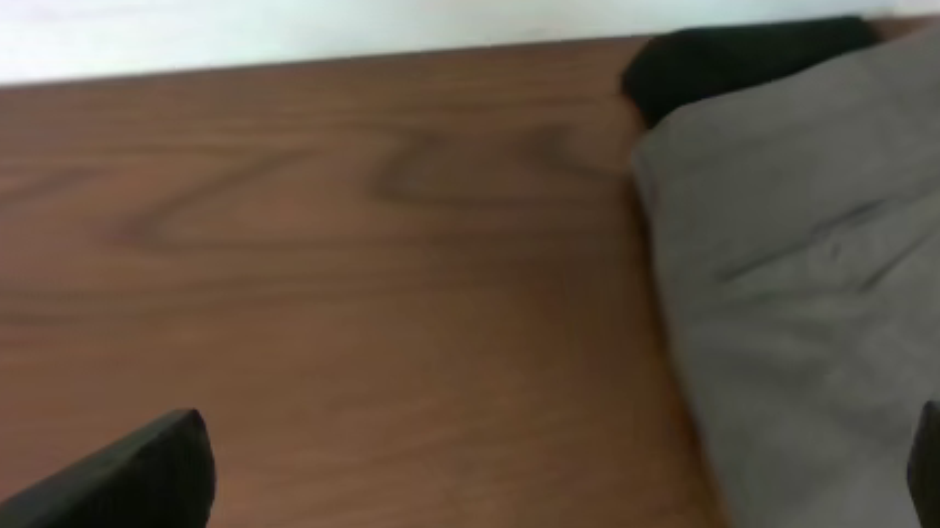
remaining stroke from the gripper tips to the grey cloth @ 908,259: 24 cm
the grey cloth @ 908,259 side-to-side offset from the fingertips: 18 cm right
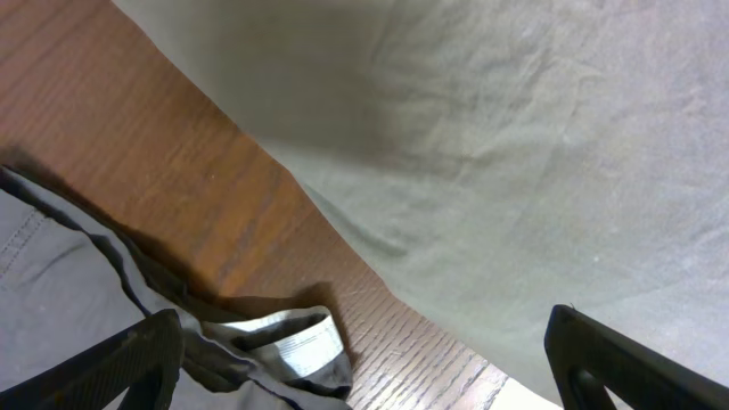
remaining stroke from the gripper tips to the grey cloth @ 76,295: 12 cm
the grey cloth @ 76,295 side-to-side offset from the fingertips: 19 cm left
